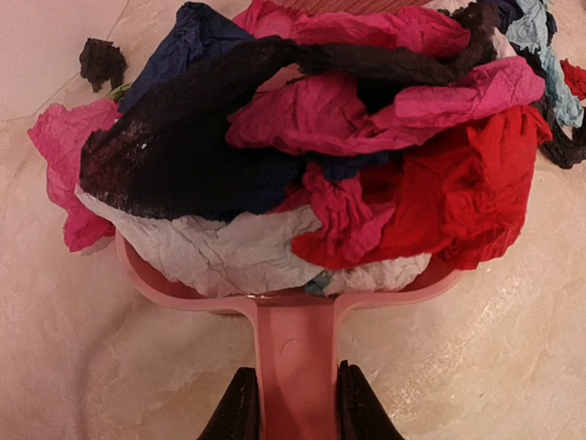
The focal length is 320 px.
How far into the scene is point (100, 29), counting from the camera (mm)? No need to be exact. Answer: 182 millimeters
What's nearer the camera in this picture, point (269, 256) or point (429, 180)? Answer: point (429, 180)
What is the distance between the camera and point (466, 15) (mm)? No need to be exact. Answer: 87 millimeters
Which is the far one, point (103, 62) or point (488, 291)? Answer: point (103, 62)
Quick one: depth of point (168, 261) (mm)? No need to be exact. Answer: 107 millimeters
